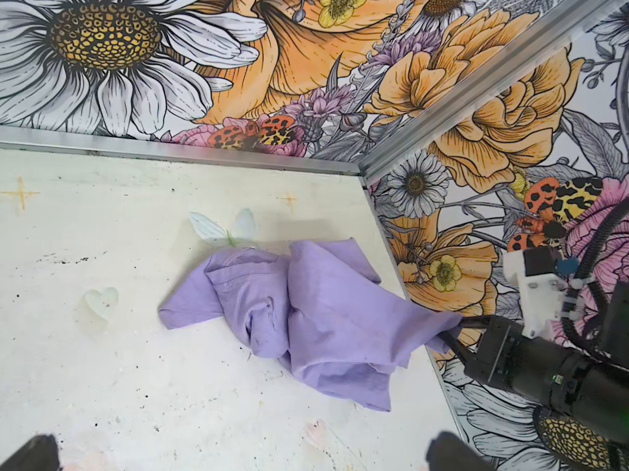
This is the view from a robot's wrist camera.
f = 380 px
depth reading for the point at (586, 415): 14 in.
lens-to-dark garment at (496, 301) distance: Dark garment not found.
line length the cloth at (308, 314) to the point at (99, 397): 9 in.
